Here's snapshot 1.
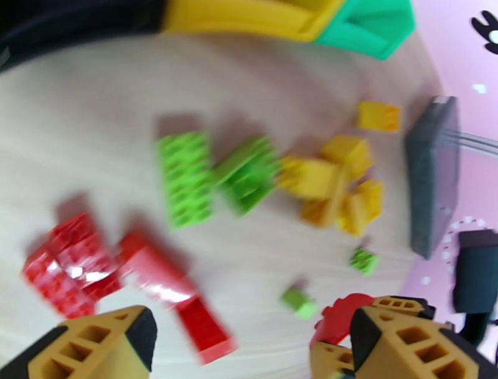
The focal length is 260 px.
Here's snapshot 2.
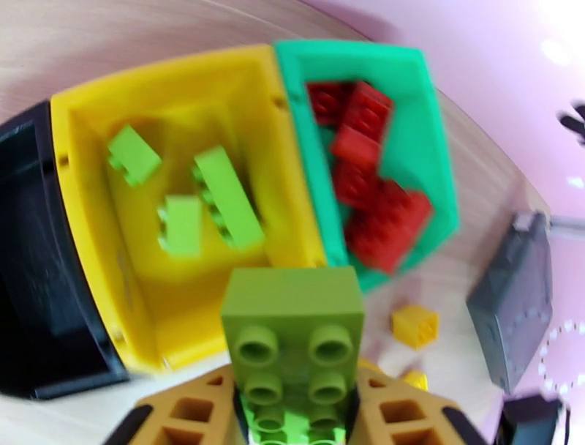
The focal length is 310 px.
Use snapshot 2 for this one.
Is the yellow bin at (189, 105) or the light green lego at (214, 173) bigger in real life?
the yellow bin
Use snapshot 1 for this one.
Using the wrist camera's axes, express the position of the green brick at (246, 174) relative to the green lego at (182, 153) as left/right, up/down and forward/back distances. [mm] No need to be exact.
right by 41 mm, down by 14 mm, forward by 6 mm
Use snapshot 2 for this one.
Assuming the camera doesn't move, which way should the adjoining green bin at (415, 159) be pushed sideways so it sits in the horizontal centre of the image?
left
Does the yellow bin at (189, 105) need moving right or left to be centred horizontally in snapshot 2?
right
